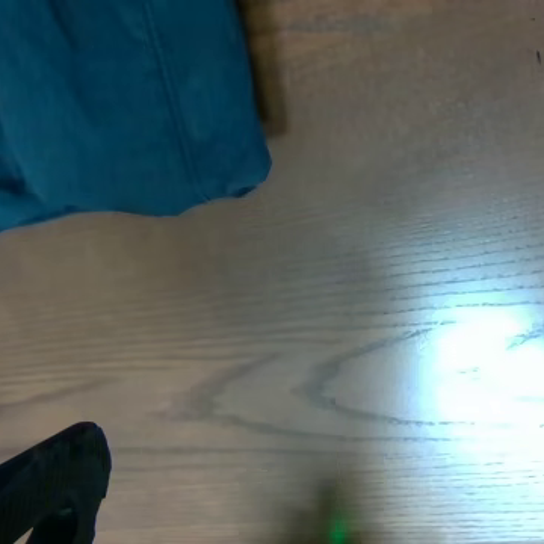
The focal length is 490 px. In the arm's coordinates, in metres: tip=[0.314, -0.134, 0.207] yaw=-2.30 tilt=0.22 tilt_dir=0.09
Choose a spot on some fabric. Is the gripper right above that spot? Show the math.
Fabric: pixel (49, 108)
Where the gripper would land: (397, 222)
Offset right in the picture ≈ -0.152 m
Offset up in the picture ≈ 0.065 m
Picture right, in the arm's axes = (cos(yaw), sin(yaw)) = (cos(-2.30), sin(-2.30)) = (-0.666, -0.746)
Picture up, in the arm's axes = (-sin(yaw), cos(yaw)) = (0.746, -0.666)
Move = offset right * picture right + offset up * picture up = -0.152 * (-0.666, -0.746) + 0.065 * (0.746, -0.666) = (0.150, 0.070) m
New position = tip + move = (0.314, -0.134) + (0.150, 0.070) = (0.464, -0.064) m
Distance to move = sqrt(0.150^2 + 0.070^2) = 0.166 m
Lined up (within 0.02 m)? 0.166 >= 0.02, so no
